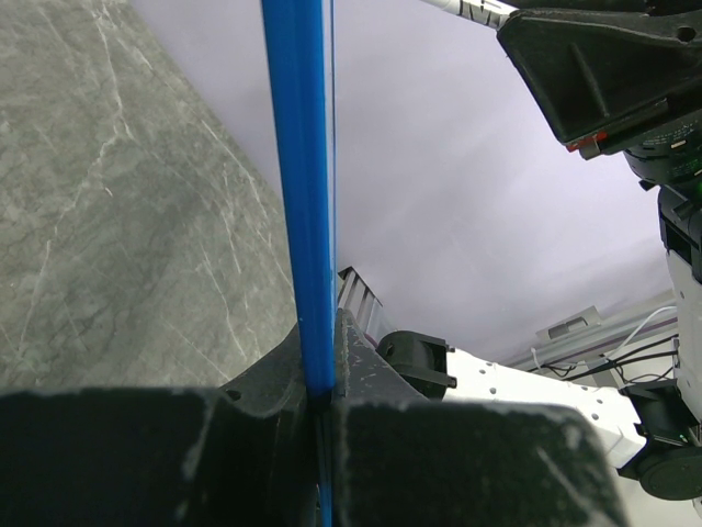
how about the surface at (115, 280), is it farther than 70 cm from the camera
No.
what's the gap in depth from the surface at (30, 20) to the surface at (665, 275)
In this image, the surface at (665, 275) is behind the surface at (30, 20) by roughly 25.0 cm.
What is the direct line distance between the surface at (649, 334) and the surface at (170, 155)?
The distance separating the surface at (649, 334) and the surface at (170, 155) is roughly 70.7 cm.
Which would the camera see as farther away: the surface at (649, 334) or the surface at (153, 136)?
Of the surface at (649, 334) and the surface at (153, 136), the one with the larger depth is the surface at (649, 334).
In this picture, how far from the camera is the surface at (567, 277)?
The camera sees the surface at (567, 277) at a depth of 67.8 cm.
Estimate how far from the lens the surface at (170, 155) is.
In camera coordinates, the surface at (170, 155) has a depth of 48.0 cm.
In the actual world, the surface at (567, 277) is how far from the surface at (153, 136)?
The actual distance between the surface at (567, 277) and the surface at (153, 136) is close to 62.1 cm.
